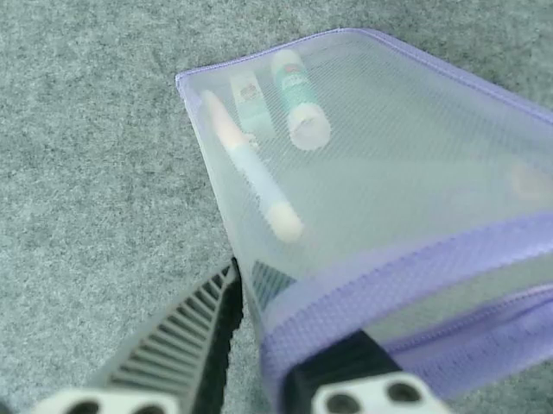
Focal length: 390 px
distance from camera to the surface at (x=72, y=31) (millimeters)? 250 millimeters
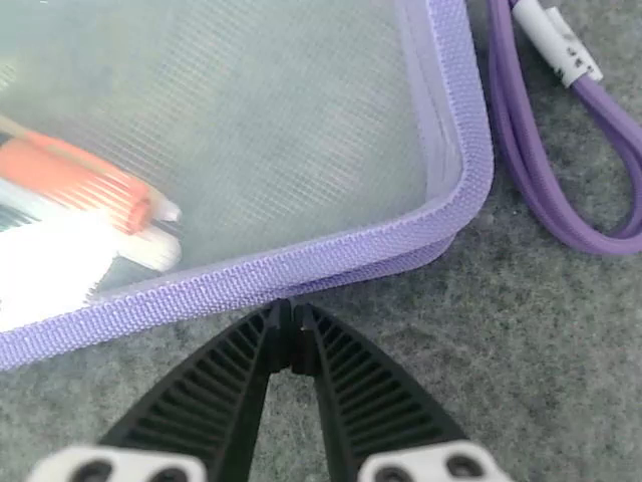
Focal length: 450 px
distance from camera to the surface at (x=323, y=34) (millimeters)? 151 millimeters
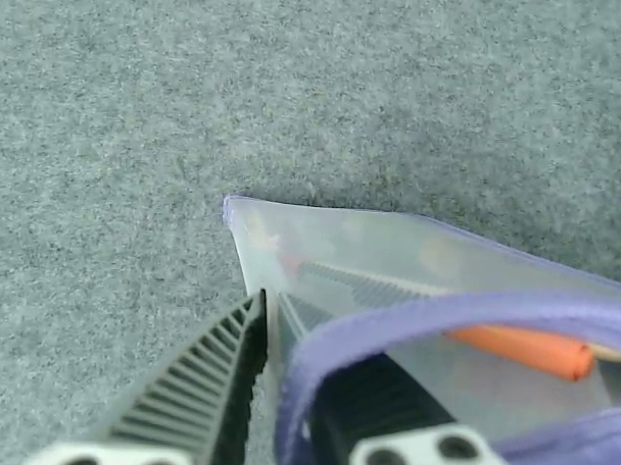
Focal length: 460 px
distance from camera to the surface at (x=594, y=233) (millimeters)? 310 millimeters
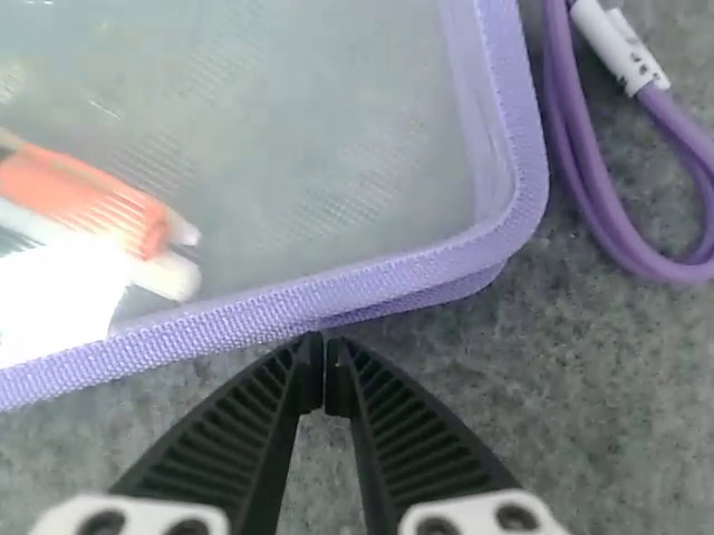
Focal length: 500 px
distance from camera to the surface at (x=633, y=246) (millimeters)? 138 millimeters
